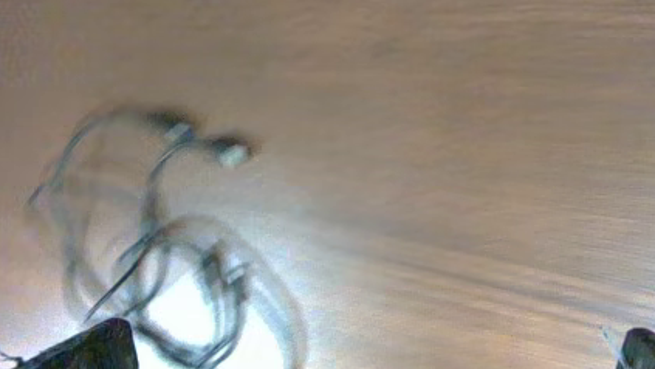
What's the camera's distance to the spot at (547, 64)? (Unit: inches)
Roughly 11.0in.

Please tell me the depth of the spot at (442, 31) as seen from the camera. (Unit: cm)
Around 30.6cm.

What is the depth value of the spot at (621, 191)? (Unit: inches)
The depth is 10.5in.

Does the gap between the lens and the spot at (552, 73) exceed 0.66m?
no

